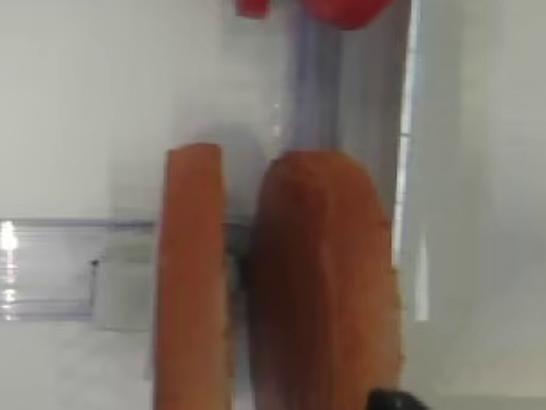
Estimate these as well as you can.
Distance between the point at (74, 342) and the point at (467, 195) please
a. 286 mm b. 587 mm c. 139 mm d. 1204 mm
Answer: c
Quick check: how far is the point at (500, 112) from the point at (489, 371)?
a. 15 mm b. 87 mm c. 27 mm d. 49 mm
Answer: b
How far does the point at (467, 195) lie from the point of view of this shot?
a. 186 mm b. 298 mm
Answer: b
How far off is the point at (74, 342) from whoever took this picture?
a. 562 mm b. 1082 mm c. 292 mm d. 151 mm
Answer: c
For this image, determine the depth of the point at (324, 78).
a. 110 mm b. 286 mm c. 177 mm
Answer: b
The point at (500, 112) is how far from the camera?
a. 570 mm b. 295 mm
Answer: b
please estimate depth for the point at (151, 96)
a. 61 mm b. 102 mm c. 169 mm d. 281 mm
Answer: d
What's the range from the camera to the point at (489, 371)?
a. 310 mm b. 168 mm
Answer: a
